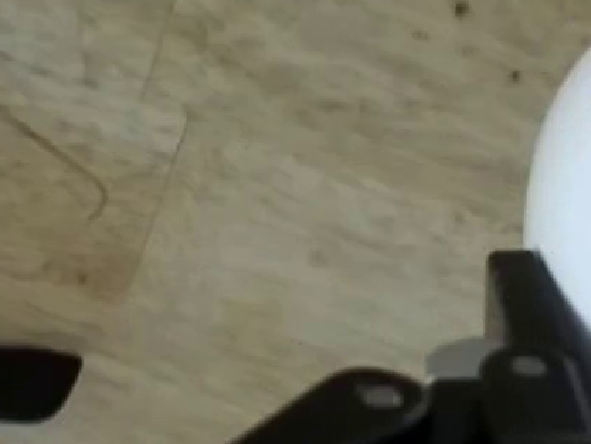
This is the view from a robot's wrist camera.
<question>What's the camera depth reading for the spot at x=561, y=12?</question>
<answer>27.5 cm</answer>
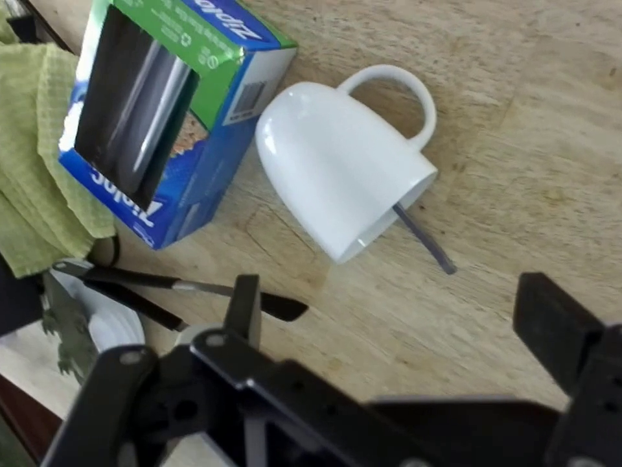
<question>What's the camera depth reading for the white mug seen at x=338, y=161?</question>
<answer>30.5 cm</answer>
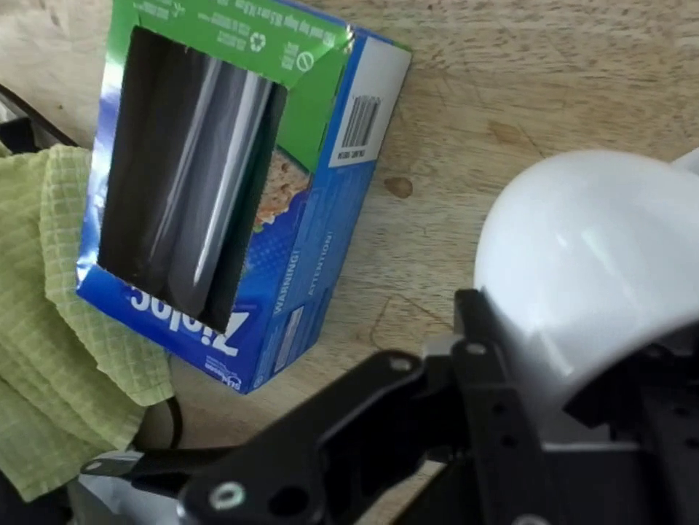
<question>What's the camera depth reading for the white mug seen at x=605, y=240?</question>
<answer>12.4 cm</answer>
